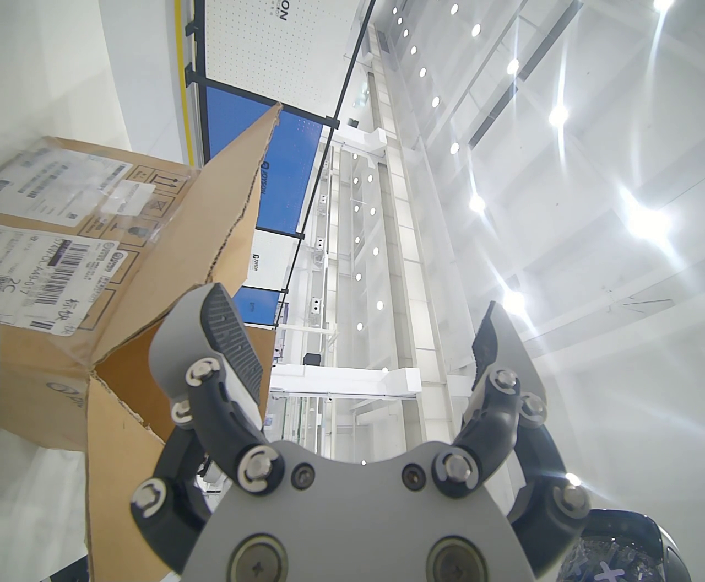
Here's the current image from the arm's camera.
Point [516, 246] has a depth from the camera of 447 centimetres.
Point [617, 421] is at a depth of 282 centimetres.
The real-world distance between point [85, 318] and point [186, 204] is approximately 11 centimetres.
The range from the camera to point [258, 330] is 53 centimetres.
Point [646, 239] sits 284 centimetres from the camera.
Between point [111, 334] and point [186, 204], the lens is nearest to point [111, 334].
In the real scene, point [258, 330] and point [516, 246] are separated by 495 centimetres, point to point.
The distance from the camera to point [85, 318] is 16 centimetres.
